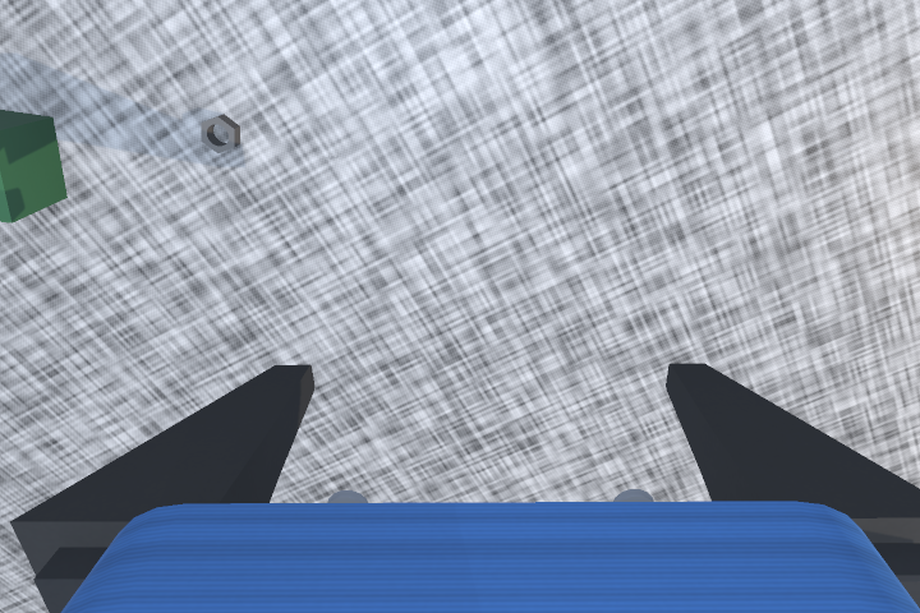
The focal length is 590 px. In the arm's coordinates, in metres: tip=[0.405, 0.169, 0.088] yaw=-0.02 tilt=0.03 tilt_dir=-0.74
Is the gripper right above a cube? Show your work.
Cube: pixel (3, 164)
Spot straight below the gripper: (485, 240)
Error right in the image: about -0.132 m
Error up in the image: about 0.031 m
Image right, in the arm's axes = (cos(yaw), sin(yaw)) = (cos(-0.02), sin(-0.02)) = (1.000, -0.020)
Image up, in the arm's axes = (-sin(yaw), cos(yaw)) = (0.020, 1.000)
Move = error right * image right + error up * image up = -0.132 * (1.000, -0.020) + 0.031 * (0.020, 1.000) = (-0.131, 0.034) m
Target = tip + move = (0.405, 0.169) + (-0.131, 0.034) = (0.274, 0.203) m
Distance to move = sqrt((-0.131)^2 + 0.034^2) = 0.135 m
Lined up (within 0.02 m)? 0.135 >= 0.02, so no
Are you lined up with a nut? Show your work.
Nut: pixel (214, 141)
Spot straight below the gripper: (485, 240)
Error right in the image: about -0.083 m
Error up in the image: about 0.033 m
Image right, in the arm's axes = (cos(yaw), sin(yaw)) = (cos(-0.02), sin(-0.02)) = (1.000, -0.020)
Image up, in the arm's axes = (-sin(yaw), cos(yaw)) = (0.020, 1.000)
Move = error right * image right + error up * image up = -0.083 * (1.000, -0.020) + 0.033 * (0.020, 1.000) = (-0.082, 0.035) m
Target = tip + move = (0.405, 0.169) + (-0.082, 0.035) = (0.323, 0.204) m
Distance to move = sqrt((-0.082)^2 + 0.035^2) = 0.089 m
Lined up (within 0.02 m)? 0.089 >= 0.02, so no
